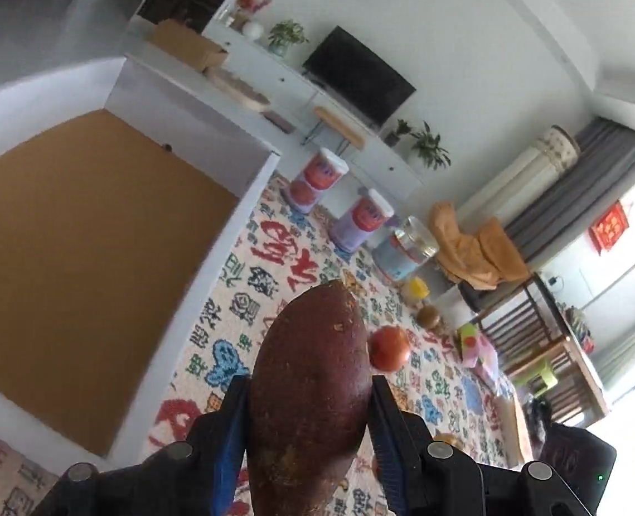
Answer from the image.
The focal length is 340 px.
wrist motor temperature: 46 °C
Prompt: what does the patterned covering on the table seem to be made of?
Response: some kind of fabric

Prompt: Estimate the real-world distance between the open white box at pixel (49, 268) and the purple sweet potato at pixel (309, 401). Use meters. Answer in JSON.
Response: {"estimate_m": 0.30}

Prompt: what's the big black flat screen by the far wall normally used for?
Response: it's normally used for watching tv shows and movies.

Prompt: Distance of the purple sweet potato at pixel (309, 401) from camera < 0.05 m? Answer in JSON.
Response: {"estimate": false}

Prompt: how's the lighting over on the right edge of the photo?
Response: it's very bright and washed out there.

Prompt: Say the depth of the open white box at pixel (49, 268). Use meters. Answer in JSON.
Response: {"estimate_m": 0.25}

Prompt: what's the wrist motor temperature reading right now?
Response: 46 °C

